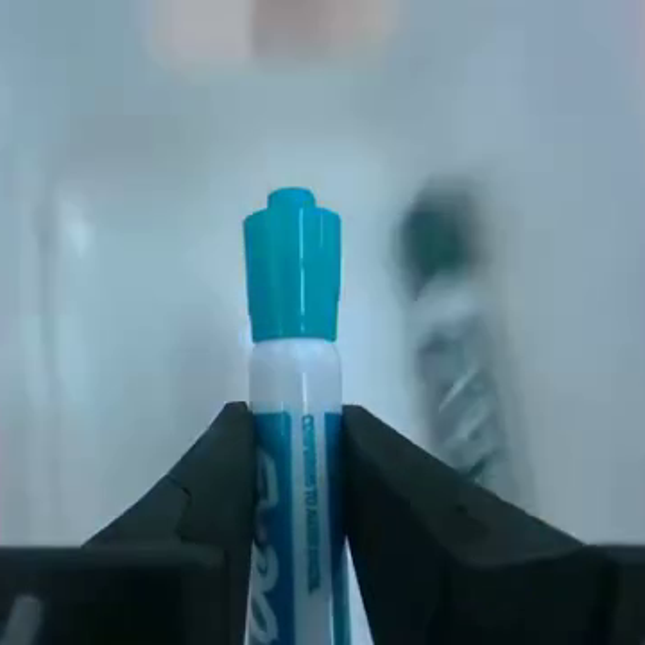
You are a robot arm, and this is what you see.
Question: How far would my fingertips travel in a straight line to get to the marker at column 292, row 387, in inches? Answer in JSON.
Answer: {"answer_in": 0.8}

